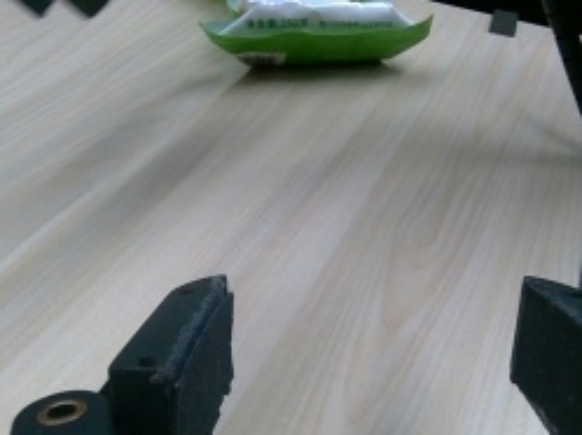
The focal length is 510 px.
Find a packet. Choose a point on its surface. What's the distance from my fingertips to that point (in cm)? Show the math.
Where the fingertips would meet: pixel (373, 314), depth ~ 11.4 cm
Packet: pixel (321, 29), depth ~ 30.7 cm
Forward = object depth - fingertip depth = 30.7 - 11.4 = 19.3 cm
Right of the fingertips ~ -1.5 cm
Down from the fingertips ~ -16.0 cm
Total distance = sqrt(forward**2 + right**2 + down**2) = sqrt(19.3**2 + (-1.5)**2 + (-16.0)**2) = 25.1 cm
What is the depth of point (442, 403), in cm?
18.2
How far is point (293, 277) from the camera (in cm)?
21.8
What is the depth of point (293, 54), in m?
0.325
